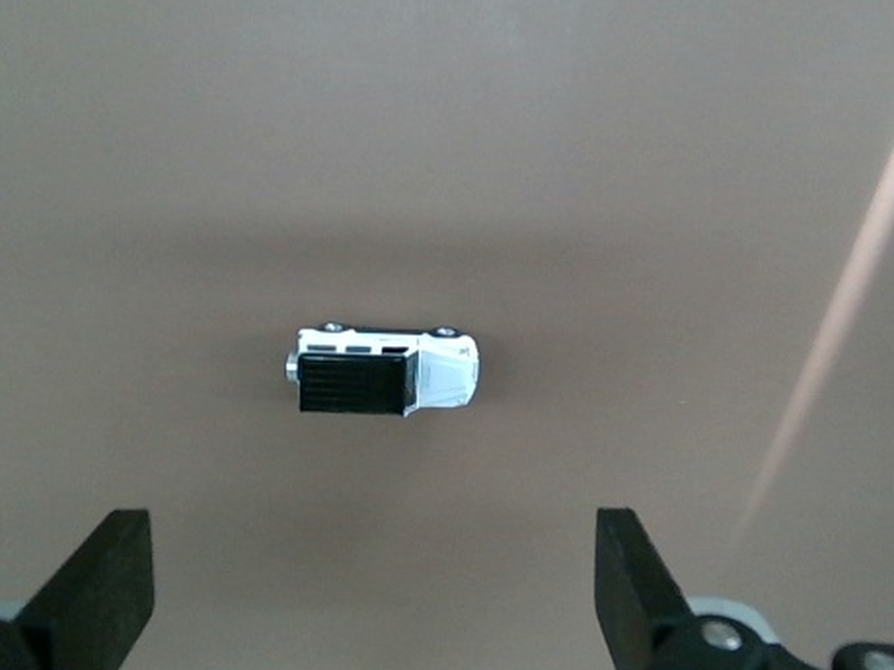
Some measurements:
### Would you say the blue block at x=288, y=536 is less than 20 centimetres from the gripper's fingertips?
not visible

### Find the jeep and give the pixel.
x=384, y=369

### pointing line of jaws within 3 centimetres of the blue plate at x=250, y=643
no blue plate visible

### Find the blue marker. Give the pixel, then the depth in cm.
no blue marker visible

